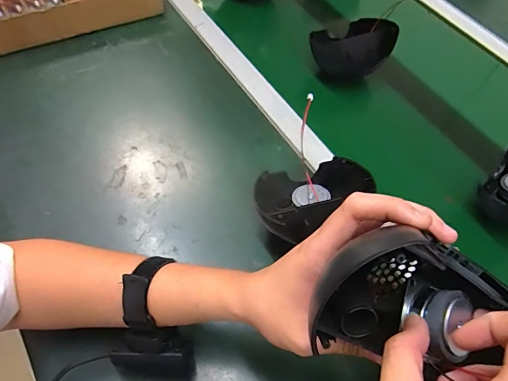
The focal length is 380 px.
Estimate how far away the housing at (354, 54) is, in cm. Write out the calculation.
Endpoints: (311, 55), (399, 31)
Real size ≈ 14.0 cm
Size in the image = √((399 − 311)² + (55 − 31)²) = 91 px
Distance from the camera = focal length × real size / size in the image = 380 × 14.0 / 91 = 58.5 cm
